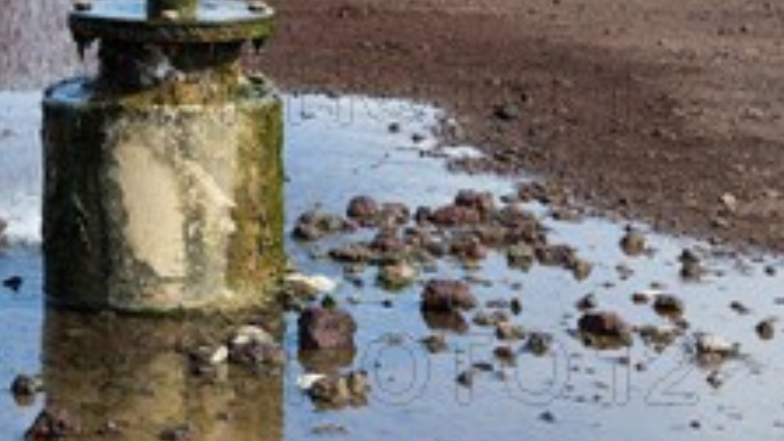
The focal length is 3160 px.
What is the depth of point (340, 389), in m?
10.836
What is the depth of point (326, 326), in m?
11.359
